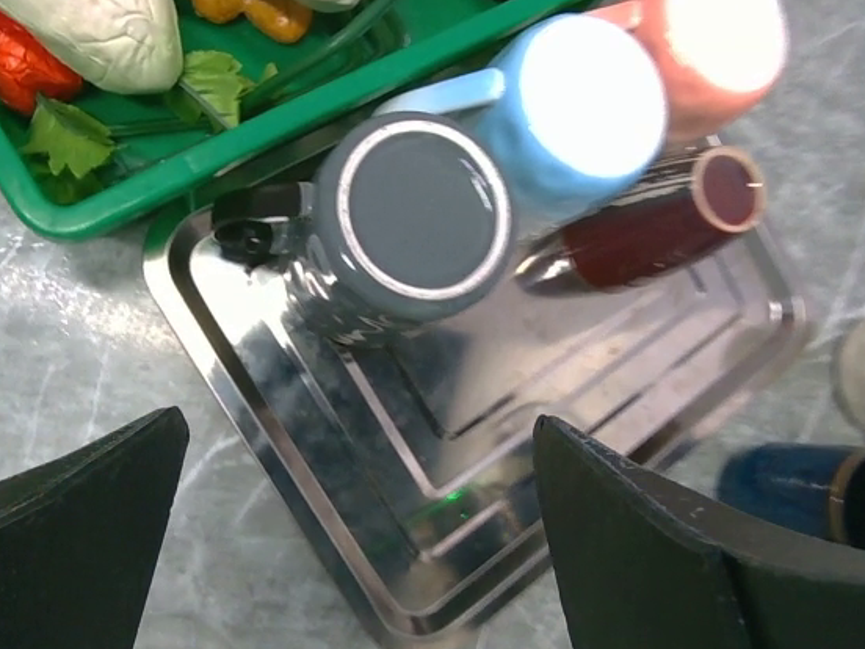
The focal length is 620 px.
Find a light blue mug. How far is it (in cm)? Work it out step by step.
Location: (566, 110)
Opposite edges: (498, 56), (581, 215)
Apparent span = √((581 - 498)² + (215 - 56)²) = 179 px
Actual span ≈ 7.9 cm
Depth = focal length × actual span / apparent span = 620 × 7.9 / 179 = 27.4 cm
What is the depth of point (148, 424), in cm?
13.1
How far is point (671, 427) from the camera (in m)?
0.364
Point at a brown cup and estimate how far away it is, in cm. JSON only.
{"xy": [699, 199], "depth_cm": 27.7}
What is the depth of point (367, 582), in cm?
30.4
